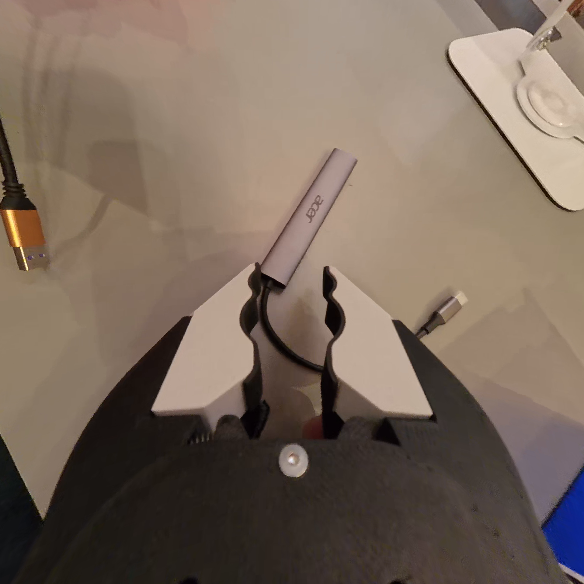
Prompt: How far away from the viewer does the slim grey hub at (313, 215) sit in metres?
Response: 0.172

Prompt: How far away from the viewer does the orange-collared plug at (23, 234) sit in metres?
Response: 0.115

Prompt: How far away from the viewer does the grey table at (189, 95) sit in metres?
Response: 0.183

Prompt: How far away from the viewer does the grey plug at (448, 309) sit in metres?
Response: 0.180

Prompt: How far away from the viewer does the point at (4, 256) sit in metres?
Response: 0.132

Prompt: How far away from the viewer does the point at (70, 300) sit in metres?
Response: 0.134

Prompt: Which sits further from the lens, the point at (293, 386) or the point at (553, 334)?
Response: point at (553, 334)

